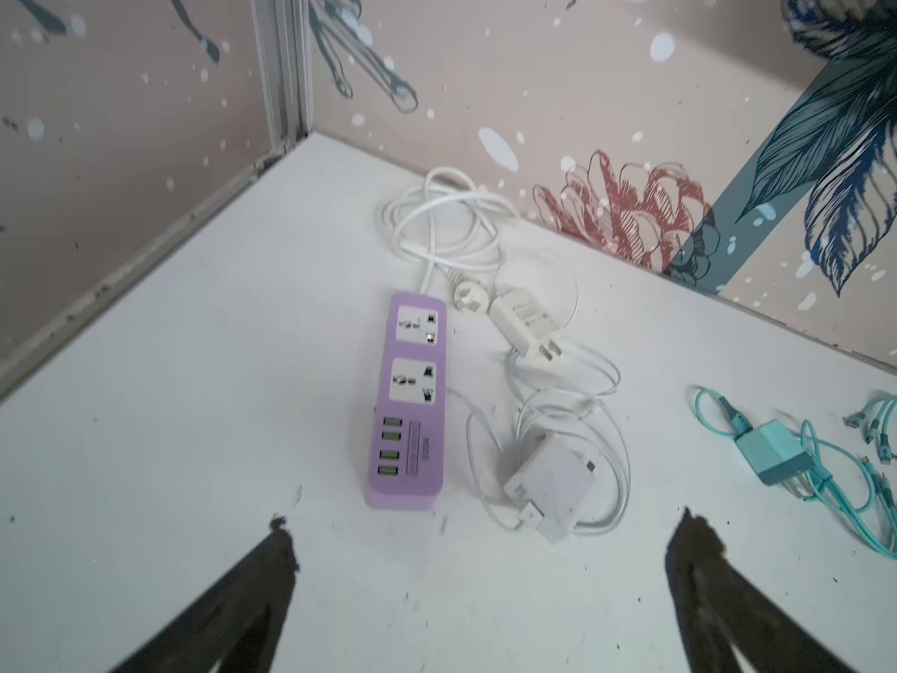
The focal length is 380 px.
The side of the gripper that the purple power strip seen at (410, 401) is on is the left.
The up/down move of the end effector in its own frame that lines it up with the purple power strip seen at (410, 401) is 7.9 cm down.
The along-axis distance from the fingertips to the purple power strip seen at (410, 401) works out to 16.1 cm.
